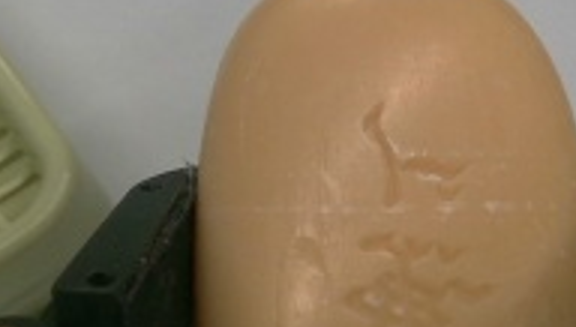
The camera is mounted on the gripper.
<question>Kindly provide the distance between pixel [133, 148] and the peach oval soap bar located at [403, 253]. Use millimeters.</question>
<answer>142</answer>
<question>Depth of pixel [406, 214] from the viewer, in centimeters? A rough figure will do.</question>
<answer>8</answer>
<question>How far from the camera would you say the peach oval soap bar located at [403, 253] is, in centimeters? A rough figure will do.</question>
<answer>8</answer>
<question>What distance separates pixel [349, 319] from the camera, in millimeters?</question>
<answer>74</answer>
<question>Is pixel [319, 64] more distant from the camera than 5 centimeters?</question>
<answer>Yes</answer>
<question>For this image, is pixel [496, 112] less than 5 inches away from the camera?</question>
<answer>Yes</answer>
